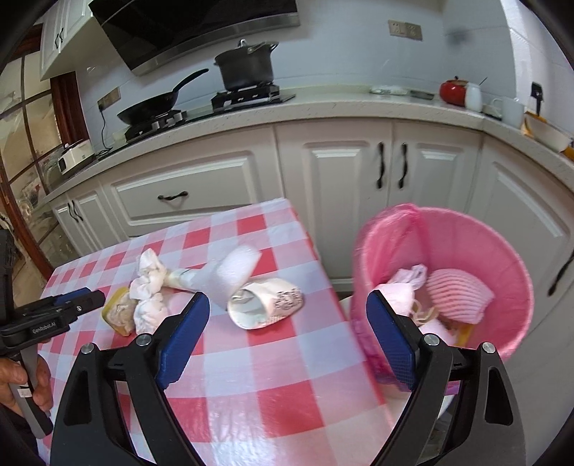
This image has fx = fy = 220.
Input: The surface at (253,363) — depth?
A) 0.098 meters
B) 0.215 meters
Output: B)
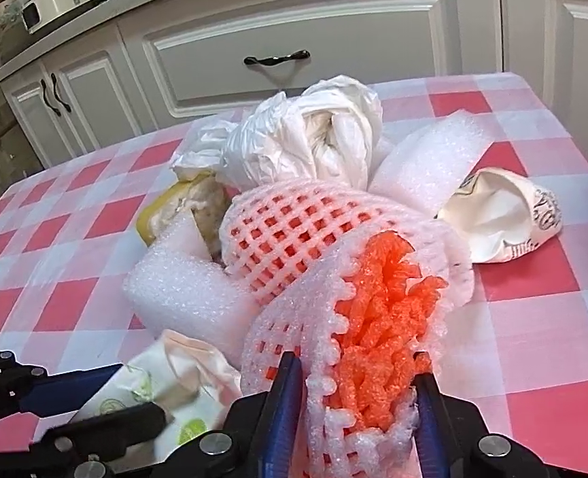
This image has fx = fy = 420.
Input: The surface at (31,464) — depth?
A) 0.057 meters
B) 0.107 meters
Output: B)
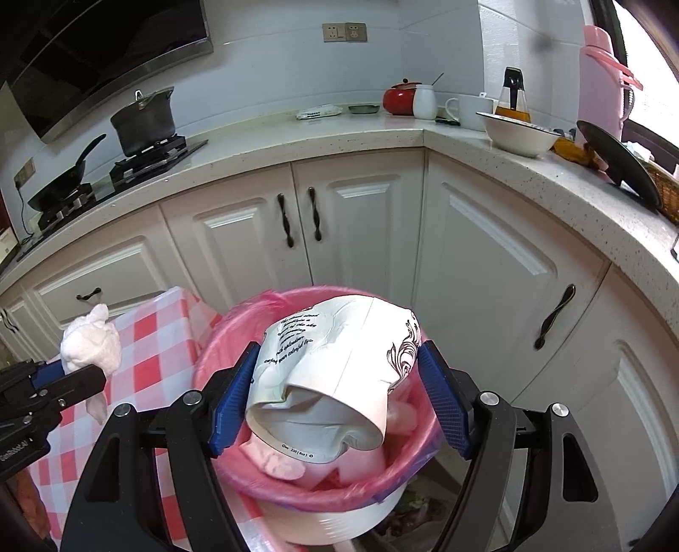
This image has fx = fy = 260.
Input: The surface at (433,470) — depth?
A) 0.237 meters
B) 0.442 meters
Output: B)
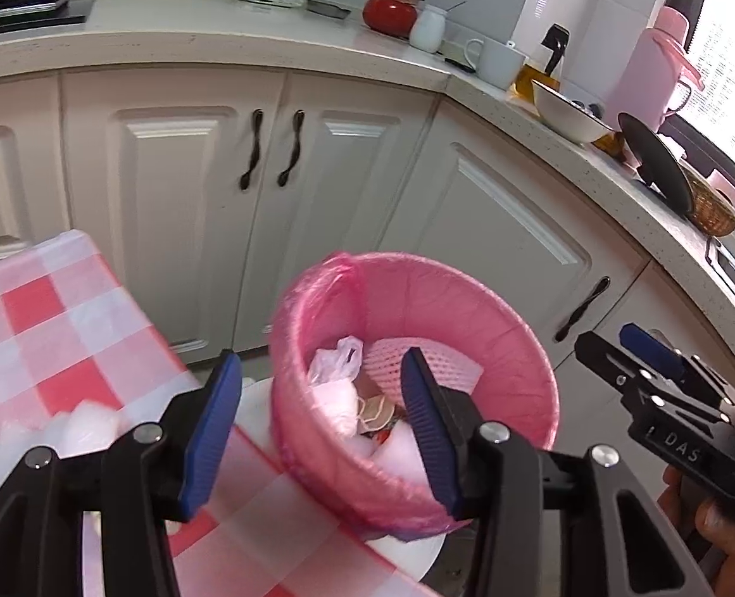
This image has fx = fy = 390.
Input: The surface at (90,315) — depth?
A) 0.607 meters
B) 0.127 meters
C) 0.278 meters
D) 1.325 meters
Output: C)
